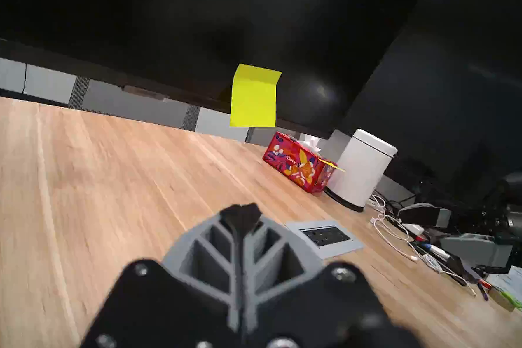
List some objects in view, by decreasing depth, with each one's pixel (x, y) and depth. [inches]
1. white cable: [375, 201]; 49.4 in
2. red tissue box: [284, 153]; 40.2 in
3. white trash can: [364, 159]; 38.5 in
4. yellow sticky note: [253, 103]; 13.7 in

